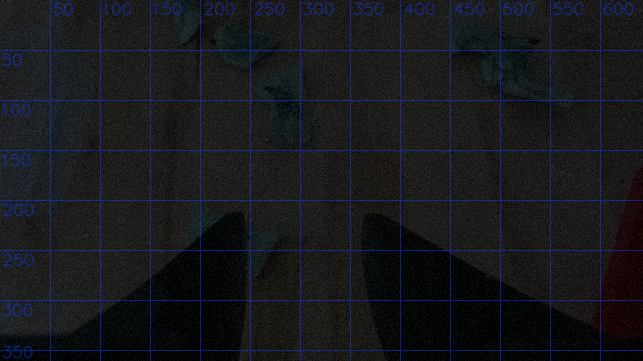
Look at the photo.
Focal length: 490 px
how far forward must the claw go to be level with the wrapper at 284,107 19.7 centimeters.
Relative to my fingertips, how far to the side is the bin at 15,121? Left by 21.8 centimeters.
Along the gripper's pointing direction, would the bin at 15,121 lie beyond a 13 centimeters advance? Yes.
